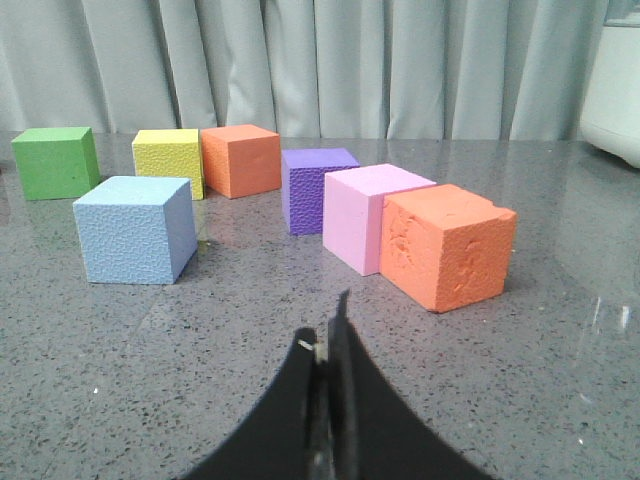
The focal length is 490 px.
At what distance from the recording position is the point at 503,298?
0.327 meters

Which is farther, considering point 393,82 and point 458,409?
point 393,82

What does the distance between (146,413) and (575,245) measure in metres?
0.348

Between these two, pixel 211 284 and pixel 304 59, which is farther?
pixel 304 59

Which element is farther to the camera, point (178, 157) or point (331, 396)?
point (178, 157)

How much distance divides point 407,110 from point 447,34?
11.7 centimetres

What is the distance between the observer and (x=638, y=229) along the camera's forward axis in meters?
0.438

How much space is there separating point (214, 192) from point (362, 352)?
1.456 ft

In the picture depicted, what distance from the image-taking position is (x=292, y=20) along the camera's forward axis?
703 millimetres

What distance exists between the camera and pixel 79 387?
0.247m

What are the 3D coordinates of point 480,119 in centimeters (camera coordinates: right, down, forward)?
(24.9, -16.6, 75.4)

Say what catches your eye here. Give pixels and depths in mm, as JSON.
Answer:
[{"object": "rough orange cube", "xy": [447, 247], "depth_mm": 290}]

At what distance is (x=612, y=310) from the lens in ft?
1.036

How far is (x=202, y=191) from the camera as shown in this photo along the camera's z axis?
496 mm

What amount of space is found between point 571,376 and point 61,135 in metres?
0.482

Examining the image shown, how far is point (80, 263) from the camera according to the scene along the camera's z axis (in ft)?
1.221

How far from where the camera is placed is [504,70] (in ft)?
2.372

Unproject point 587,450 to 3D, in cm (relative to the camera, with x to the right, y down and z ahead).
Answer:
(11.6, 9.5, 21.3)
